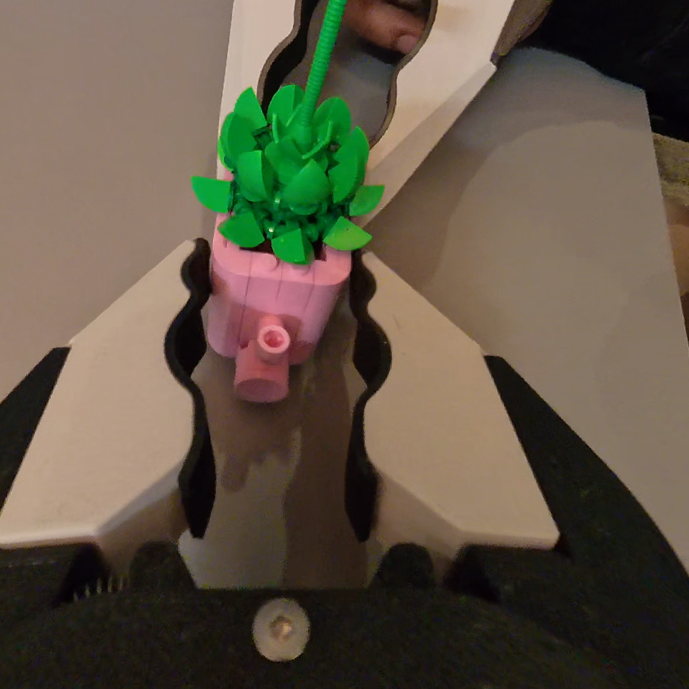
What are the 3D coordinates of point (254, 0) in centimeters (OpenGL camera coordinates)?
(-2.7, 10.0, -12.7)

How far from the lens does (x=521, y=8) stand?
12.7 centimetres

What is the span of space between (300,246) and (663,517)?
16.3 cm

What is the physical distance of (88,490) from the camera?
0.218ft

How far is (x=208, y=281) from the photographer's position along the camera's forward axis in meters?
0.124

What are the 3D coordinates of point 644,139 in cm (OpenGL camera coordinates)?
(14.7, 10.5, -25.2)

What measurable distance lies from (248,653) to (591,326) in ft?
0.637

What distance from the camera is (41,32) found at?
18.0 centimetres

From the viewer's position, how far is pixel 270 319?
5.02 inches

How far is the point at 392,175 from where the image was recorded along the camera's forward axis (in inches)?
5.52

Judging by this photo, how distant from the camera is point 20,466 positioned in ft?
0.223

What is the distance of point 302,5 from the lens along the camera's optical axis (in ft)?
0.419

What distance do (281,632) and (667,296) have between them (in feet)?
0.741

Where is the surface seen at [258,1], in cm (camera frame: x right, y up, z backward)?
(-2.5, 9.9, -12.7)

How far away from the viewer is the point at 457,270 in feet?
0.655
